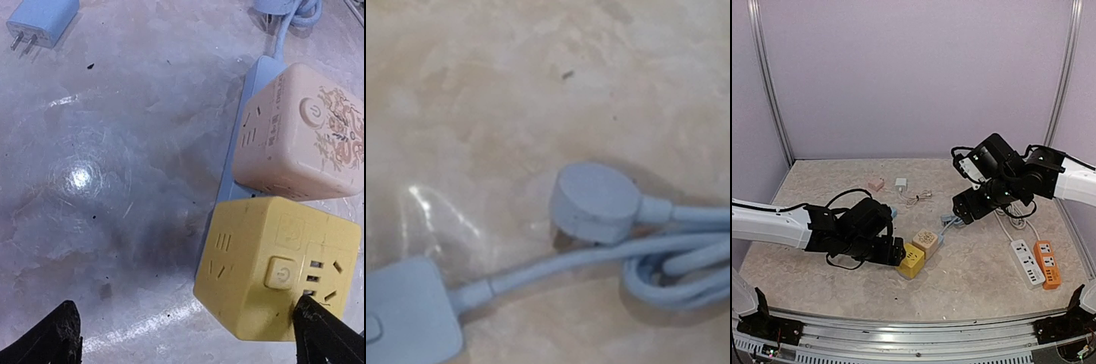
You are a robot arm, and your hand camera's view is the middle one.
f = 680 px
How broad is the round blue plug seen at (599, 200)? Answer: 3.6 centimetres.
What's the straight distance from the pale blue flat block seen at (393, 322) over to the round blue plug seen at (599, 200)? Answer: 9.4 centimetres.
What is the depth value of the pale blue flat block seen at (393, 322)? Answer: 26.3 centimetres.
